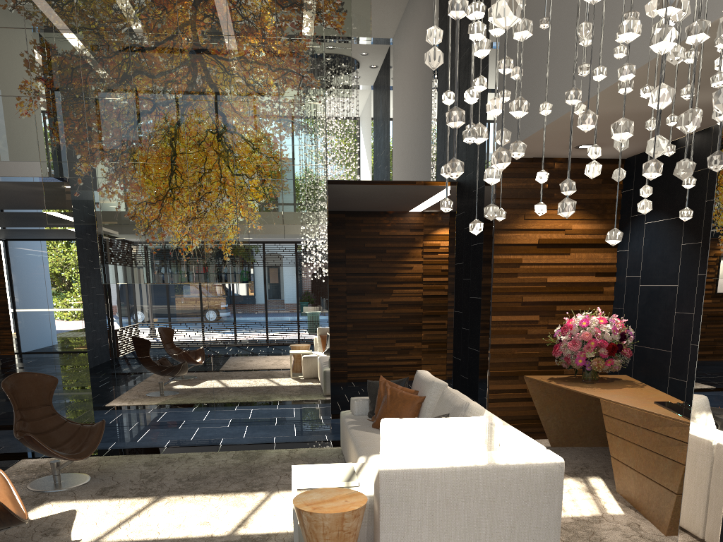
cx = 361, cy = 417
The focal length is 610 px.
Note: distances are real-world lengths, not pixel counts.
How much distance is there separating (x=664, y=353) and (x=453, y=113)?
4978 mm

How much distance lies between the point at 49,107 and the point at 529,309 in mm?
4954

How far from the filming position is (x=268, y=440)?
258 inches

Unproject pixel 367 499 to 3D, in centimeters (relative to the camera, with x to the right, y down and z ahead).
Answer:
(3, 43, 320)

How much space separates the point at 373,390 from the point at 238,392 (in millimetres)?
2378

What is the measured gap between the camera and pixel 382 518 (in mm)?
3265

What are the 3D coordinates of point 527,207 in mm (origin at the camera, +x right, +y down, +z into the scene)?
(1615, -2034, 5912)

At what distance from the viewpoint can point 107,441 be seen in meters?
6.56

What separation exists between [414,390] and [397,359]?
532 cm

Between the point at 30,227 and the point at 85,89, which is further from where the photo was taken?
the point at 30,227

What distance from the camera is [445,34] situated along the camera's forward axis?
6.78 m

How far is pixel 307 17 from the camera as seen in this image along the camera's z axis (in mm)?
5759

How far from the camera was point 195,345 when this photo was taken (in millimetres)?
7169

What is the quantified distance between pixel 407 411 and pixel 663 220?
2.86 m

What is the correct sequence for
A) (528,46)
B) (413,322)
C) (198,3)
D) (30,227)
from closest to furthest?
1. (528,46)
2. (198,3)
3. (413,322)
4. (30,227)

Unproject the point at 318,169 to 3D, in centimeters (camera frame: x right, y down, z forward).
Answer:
(-43, -247, 605)

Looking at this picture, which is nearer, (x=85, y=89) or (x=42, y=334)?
(x=85, y=89)

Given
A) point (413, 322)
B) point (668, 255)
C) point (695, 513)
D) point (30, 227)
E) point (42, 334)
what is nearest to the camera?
point (695, 513)

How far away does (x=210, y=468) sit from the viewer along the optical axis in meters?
5.51

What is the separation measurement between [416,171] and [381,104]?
0.82m

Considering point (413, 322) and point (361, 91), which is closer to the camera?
point (361, 91)

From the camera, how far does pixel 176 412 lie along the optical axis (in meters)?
7.31

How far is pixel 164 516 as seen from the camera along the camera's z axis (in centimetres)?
437
